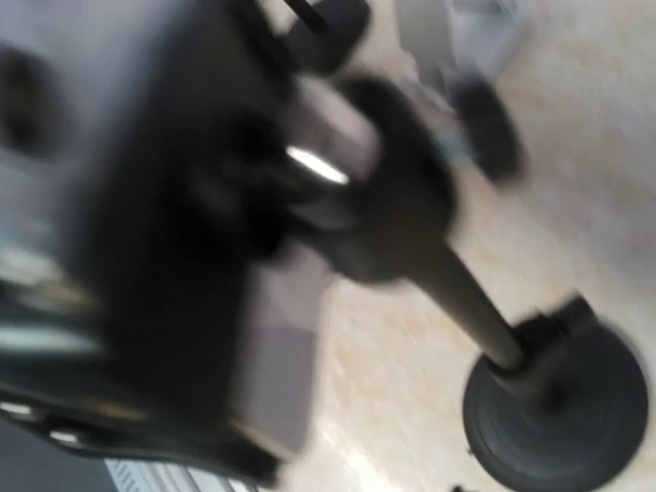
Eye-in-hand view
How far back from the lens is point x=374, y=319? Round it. 0.39 meters
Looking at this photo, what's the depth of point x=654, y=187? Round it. 0.31 meters
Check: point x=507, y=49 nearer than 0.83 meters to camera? Yes
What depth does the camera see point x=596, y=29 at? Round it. 0.37 meters
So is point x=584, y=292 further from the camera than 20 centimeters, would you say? Yes
